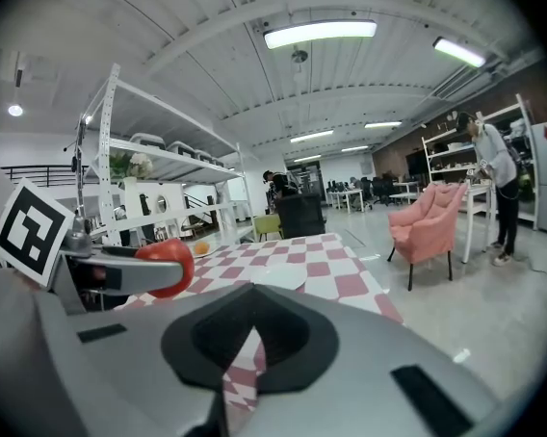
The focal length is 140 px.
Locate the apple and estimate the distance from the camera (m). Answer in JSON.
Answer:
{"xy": [168, 258], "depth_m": 0.144}

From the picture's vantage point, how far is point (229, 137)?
9.688ft

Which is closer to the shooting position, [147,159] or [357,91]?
[147,159]

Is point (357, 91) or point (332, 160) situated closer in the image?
point (357, 91)

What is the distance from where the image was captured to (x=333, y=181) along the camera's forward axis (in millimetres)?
5204

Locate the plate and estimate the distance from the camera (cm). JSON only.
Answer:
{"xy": [279, 276], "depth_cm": 39.3}

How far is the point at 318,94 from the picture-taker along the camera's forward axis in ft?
7.56

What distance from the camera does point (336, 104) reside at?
9.171 ft

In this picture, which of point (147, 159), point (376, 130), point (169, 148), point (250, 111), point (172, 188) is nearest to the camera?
point (147, 159)

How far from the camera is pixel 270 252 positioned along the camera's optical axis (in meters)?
0.61

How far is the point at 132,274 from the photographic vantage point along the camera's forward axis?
98 mm

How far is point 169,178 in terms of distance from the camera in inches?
53.63

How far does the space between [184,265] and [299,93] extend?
3255mm

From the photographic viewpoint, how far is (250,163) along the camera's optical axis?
16.349ft

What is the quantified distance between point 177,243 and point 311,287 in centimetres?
30.0

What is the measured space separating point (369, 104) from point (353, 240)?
342.8cm

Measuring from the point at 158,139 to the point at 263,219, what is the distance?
7.059 ft

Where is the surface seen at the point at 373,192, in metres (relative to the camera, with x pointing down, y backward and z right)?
(-0.946, -4.994, 3.808)

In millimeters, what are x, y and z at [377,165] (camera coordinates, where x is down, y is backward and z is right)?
(-2091, -5025, 4160)
